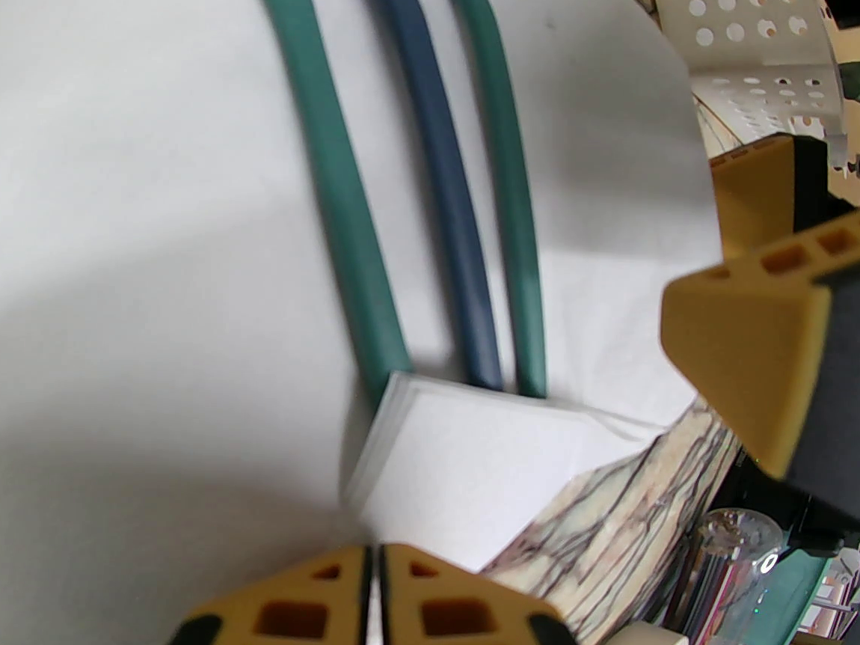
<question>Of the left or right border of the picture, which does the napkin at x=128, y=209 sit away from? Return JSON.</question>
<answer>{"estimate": "right"}</answer>
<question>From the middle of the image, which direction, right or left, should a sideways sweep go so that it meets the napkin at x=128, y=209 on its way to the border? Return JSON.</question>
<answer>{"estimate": "left"}</answer>
